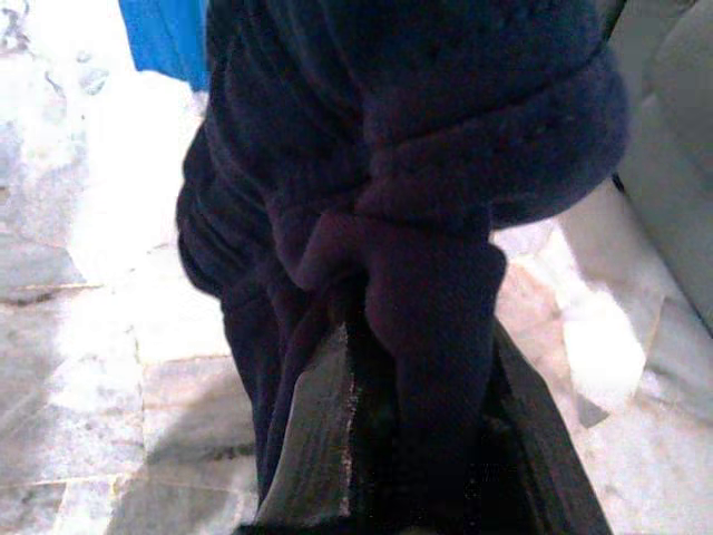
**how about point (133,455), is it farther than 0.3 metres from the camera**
Yep.

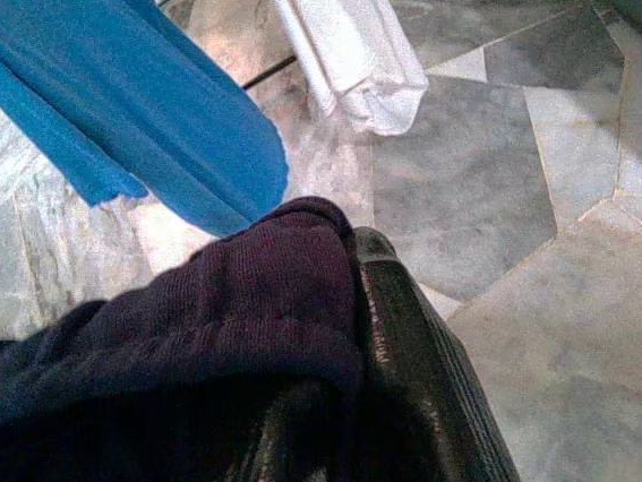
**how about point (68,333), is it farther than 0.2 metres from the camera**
Nope.

